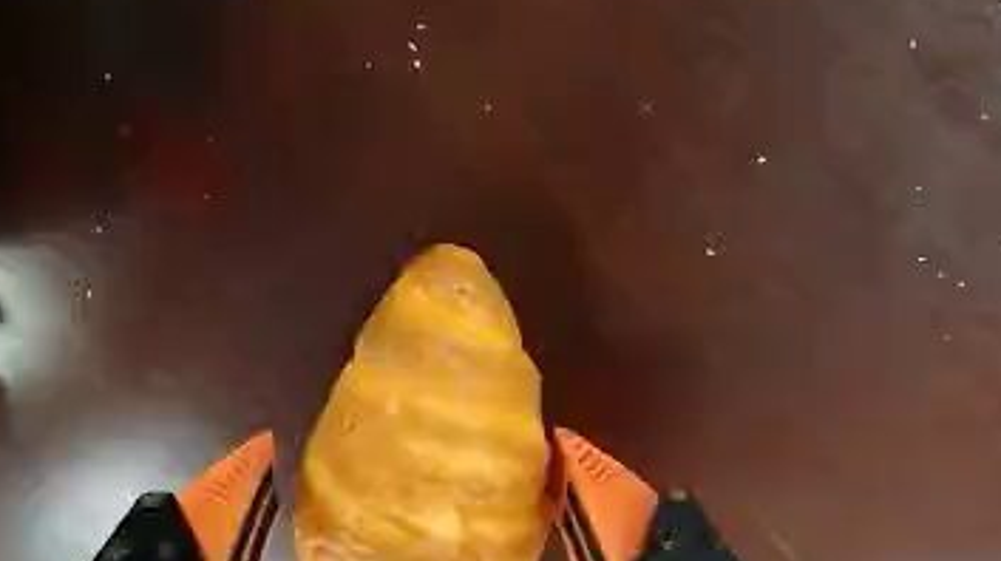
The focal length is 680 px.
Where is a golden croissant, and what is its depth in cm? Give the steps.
Location: (426, 457)
Edges: (302, 481), (543, 481)
Size in pixels = 543 − 302 = 241 px
Physical size ≈ 6.0 cm
Depth = focal length × physical size / size in pixels = 680 × 6.0 / 241 = 16.9 cm
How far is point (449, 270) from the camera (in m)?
0.164
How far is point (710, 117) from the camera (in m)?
0.165
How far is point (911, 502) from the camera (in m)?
0.180
